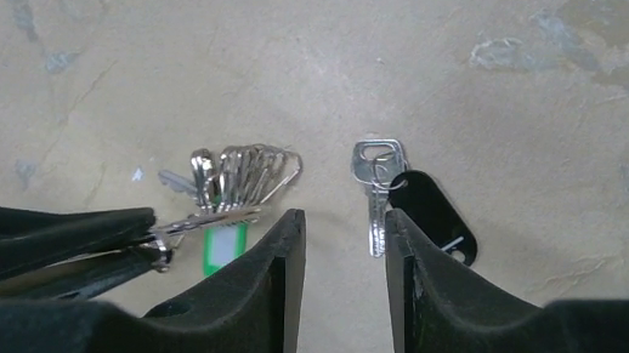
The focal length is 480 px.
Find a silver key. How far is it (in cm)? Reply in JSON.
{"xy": [379, 160], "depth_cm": 21.4}
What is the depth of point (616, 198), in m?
0.18
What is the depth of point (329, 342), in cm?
22.5
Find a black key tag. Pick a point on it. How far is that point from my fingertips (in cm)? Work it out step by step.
Where the fingertips would meet: pixel (344, 218), depth ~ 15.0 cm
Black key tag: pixel (417, 194), depth ~ 20.5 cm
Ahead = object depth - fingertip depth = 20.5 - 15.0 = 5.5 cm
Right of the fingertips ~ 3.1 cm
Down from the fingertips ~ -0.4 cm
Total distance = sqrt(ahead**2 + right**2 + down**2) = sqrt(5.5**2 + 3.1**2 + (-0.4)**2) = 6.3 cm
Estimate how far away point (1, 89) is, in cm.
28.9
